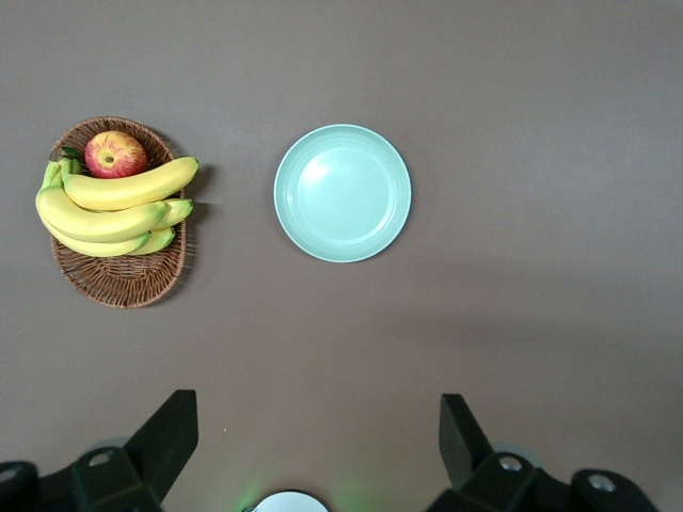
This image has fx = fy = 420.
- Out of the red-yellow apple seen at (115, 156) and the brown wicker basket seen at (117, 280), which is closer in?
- the red-yellow apple
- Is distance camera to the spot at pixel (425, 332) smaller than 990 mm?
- yep
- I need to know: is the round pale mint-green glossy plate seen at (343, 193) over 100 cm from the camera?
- nope
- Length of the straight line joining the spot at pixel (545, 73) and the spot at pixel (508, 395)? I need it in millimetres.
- roughly 494 mm
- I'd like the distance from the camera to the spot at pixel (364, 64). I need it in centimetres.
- roughly 59 cm
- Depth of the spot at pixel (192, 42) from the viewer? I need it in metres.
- roughly 0.59 m
